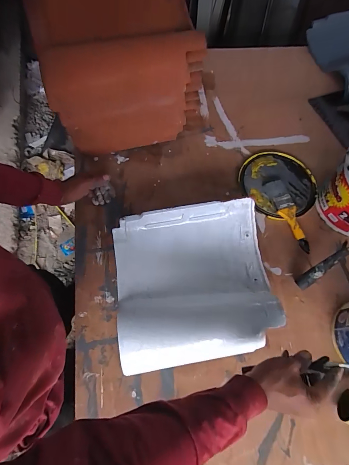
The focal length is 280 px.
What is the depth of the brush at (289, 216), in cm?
67.5
